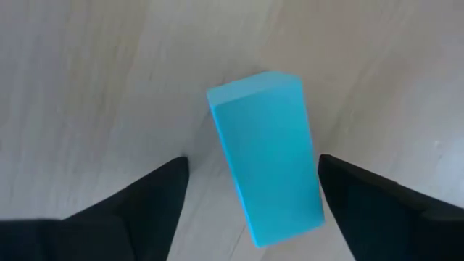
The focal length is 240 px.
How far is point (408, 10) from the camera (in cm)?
9.6
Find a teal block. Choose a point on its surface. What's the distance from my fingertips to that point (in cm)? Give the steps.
Where the fingertips would meet: pixel (253, 168), depth ≈ 10.9 cm
Teal block: pixel (257, 104), depth ≈ 7.1 cm
Forward = object depth - fingertip depth = 7.1 - 10.9 = -3.8 cm
Right of the fingertips ≈ -0.3 cm
Down from the fingertips ≈ -2.6 cm
Distance = √(forward² + right² + down²) = √((-3.8)² + (-0.3)² + (-2.6)²) = 4.6 cm
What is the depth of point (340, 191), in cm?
8.8
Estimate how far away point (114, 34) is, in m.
0.083
